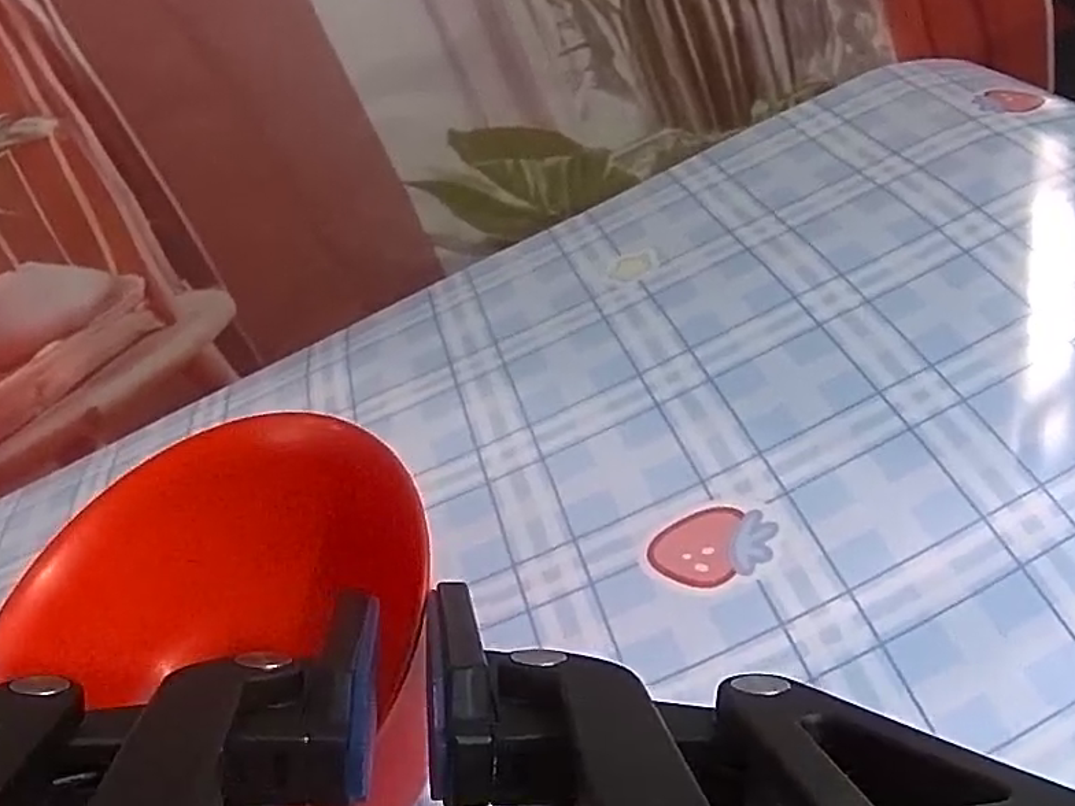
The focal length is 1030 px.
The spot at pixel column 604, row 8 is 2.0 centimeters above the work surface.
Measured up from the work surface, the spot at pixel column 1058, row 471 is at 0.0 centimeters.
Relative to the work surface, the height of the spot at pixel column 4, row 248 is 4.9 centimeters.
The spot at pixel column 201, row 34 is 9.7 centimeters above the work surface.
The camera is 18.0 centimeters above the work surface.
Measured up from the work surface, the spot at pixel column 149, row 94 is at 8.2 centimeters.
